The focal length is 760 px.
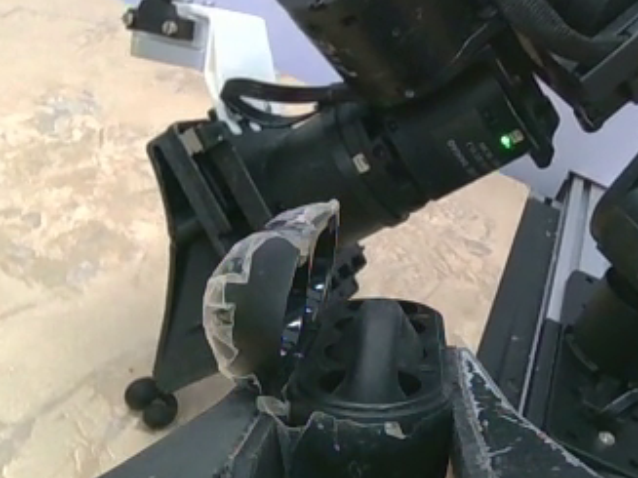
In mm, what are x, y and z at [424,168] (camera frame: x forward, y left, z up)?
(296, -42, 27)

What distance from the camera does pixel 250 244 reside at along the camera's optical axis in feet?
0.378

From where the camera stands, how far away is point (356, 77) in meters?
0.265

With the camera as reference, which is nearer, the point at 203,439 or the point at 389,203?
the point at 203,439

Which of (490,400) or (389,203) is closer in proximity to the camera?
(490,400)

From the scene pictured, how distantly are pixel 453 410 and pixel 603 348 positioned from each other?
395 mm

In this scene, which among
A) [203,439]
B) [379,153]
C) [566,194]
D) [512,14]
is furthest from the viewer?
[566,194]

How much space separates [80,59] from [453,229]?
1.105ft

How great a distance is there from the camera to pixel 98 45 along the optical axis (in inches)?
26.99

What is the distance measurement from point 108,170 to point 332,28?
32.4 cm

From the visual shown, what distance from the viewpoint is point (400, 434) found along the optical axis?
3.99 inches

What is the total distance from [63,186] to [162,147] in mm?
213

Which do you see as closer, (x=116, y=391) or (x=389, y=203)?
(x=389, y=203)

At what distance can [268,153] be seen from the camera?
0.325 m

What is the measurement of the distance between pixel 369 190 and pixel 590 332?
24.2 centimetres

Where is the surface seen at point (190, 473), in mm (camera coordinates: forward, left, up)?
(87, 14, -26)

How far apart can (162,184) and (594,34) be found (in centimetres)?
18.2

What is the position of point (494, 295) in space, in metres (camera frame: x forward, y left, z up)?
(0.544, -0.128, -0.041)

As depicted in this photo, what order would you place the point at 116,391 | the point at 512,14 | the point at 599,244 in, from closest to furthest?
the point at 512,14
the point at 116,391
the point at 599,244

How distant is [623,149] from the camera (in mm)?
714

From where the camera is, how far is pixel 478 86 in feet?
0.918

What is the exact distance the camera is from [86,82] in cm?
62.7

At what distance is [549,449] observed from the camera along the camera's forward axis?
91 mm
